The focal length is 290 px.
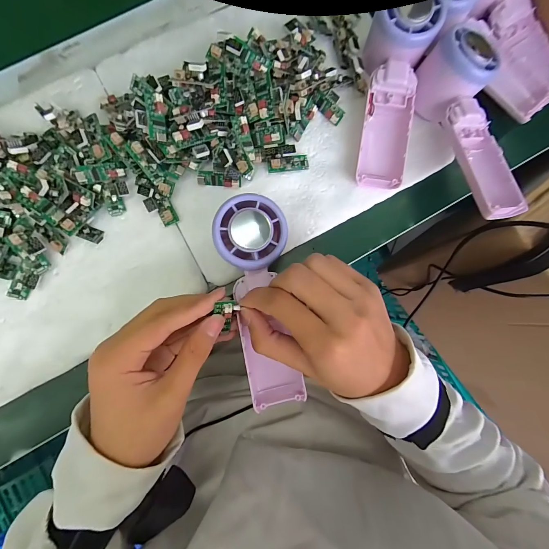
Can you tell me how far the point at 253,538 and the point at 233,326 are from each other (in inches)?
5.67

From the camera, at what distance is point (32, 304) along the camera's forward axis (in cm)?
25.2

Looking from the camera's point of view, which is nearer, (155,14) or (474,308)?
(155,14)

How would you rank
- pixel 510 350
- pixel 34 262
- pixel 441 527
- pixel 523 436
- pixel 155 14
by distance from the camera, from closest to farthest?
pixel 441 527 < pixel 34 262 < pixel 155 14 < pixel 510 350 < pixel 523 436

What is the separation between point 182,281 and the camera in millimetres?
261

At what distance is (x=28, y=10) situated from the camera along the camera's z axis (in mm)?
594

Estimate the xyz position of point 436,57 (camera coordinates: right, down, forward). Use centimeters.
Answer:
(13.9, -18.6, 24.2)

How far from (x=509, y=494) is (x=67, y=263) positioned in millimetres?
438

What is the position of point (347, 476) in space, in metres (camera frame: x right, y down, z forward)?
(0.067, 0.185, 0.268)

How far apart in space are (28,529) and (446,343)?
608mm

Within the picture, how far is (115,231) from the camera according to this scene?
26.2 centimetres

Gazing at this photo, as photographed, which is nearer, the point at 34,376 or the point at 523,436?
the point at 34,376

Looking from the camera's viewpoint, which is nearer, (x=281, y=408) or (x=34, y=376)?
(x=34, y=376)

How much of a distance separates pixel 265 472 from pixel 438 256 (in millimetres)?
343

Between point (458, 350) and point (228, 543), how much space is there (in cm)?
49.8

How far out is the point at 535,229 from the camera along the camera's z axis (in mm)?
291

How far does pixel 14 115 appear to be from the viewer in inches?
10.71

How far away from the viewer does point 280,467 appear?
0.25 meters

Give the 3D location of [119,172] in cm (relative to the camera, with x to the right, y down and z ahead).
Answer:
(-13.8, -9.1, 25.4)

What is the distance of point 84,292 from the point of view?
0.26m

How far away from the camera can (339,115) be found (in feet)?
0.88

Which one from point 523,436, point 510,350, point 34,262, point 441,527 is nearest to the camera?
point 441,527

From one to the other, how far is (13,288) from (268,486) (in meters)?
0.27
